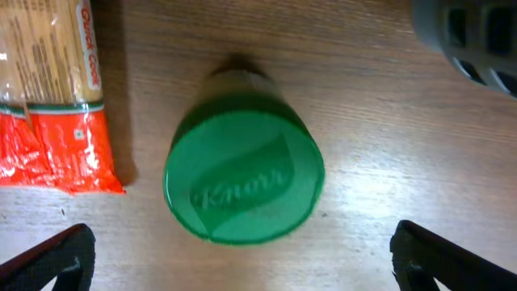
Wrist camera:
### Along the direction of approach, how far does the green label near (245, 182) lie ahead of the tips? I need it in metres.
0.018

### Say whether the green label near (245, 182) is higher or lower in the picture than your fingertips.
higher

